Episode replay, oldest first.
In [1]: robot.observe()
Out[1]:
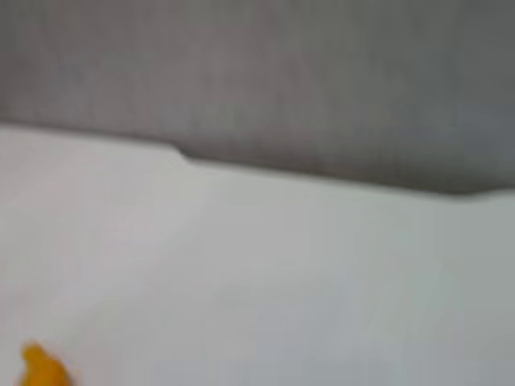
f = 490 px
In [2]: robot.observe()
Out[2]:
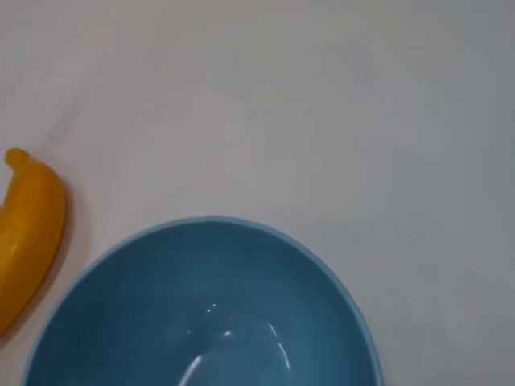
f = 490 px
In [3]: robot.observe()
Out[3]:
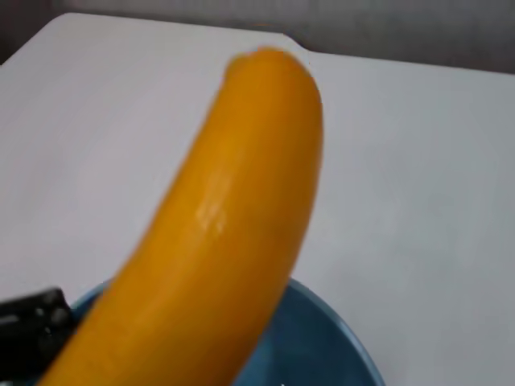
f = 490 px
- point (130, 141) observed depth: 19.6 in
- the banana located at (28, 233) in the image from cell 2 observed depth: 11.4 in
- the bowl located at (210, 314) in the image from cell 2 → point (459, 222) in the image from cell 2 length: 5.7 in
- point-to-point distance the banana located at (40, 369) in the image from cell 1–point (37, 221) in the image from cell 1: 9.4 in
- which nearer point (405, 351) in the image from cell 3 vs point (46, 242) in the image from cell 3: point (405, 351) in the image from cell 3
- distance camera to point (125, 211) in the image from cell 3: 17.3 in
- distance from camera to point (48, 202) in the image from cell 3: 18.4 in
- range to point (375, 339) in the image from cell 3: 12.3 in
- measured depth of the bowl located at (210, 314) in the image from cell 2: 10.1 in
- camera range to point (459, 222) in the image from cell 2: 10.7 in
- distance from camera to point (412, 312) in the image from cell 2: 10.1 in
